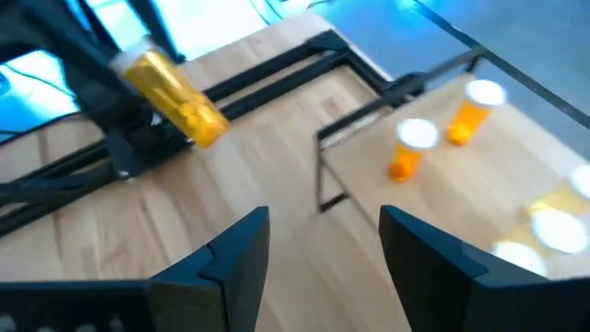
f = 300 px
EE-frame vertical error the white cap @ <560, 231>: 4.4 cm down
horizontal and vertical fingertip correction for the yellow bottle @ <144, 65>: 9.8 cm left, 5.0 cm up
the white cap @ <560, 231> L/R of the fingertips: right
